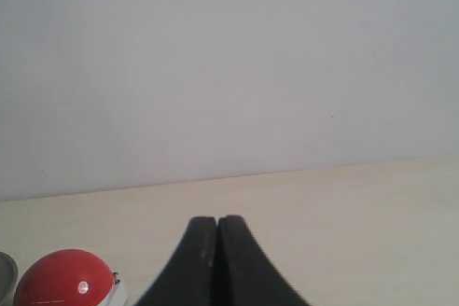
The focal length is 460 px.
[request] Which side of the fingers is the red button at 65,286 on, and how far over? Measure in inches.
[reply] left by 5.1 in
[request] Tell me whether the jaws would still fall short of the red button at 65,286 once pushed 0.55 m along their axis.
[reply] no
